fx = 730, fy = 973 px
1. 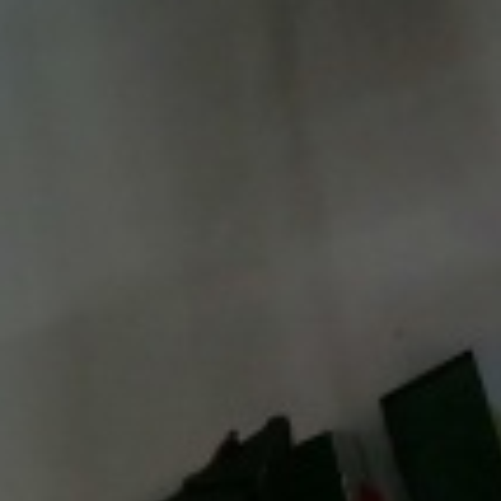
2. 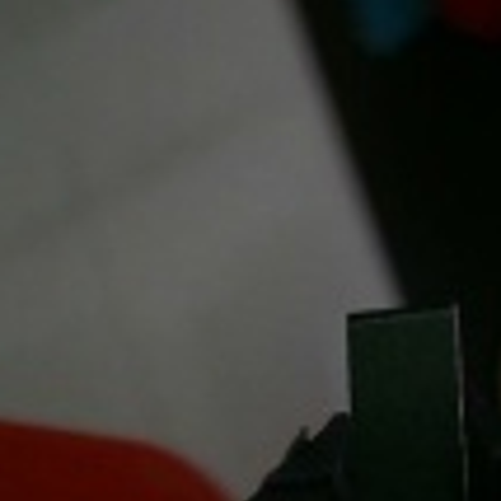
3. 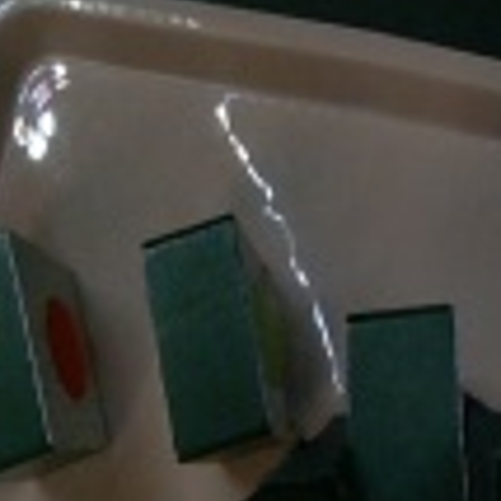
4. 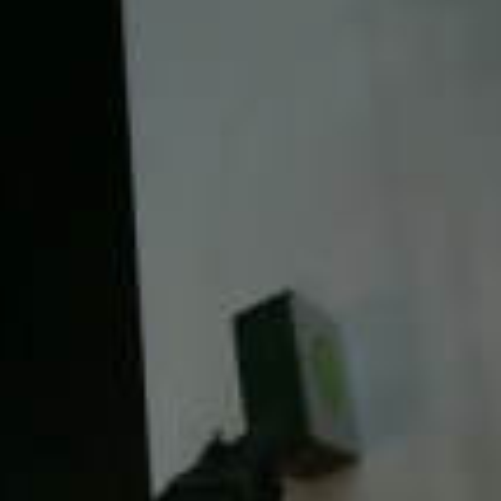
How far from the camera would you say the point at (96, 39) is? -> 12.5 in, roughly.
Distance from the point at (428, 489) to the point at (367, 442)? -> 0.9 in or so.
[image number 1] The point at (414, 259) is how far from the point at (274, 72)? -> Straight line: 2.1 in.
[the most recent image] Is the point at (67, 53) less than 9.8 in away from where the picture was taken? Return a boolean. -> False
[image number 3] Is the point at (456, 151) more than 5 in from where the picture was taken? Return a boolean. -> True
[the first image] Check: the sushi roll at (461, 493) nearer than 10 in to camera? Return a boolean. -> True
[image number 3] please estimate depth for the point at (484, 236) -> Approximately 7.5 in.
